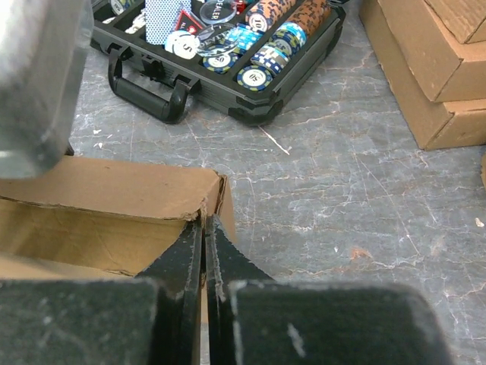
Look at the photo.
Swiping the chip near 253,77 away from the gripper: left or right, from the camera's view?
=> right
Viewed in portrait after an anticlockwise quarter-turn, does the cardboard near 452,123 lie toward the top or bottom?
=> top
If something struck the box near 481,20 on its left as seen in the photo, would the box near 481,20 move toward the middle or the edge of the frame?
=> the edge
If the image centre were the origin and the x-axis pointed left, would the box near 481,20's x value be negative or positive?
=> negative
After a horizontal flip of this photo, the gripper would be on which side of the chip near 253,77: left or right?
=> right
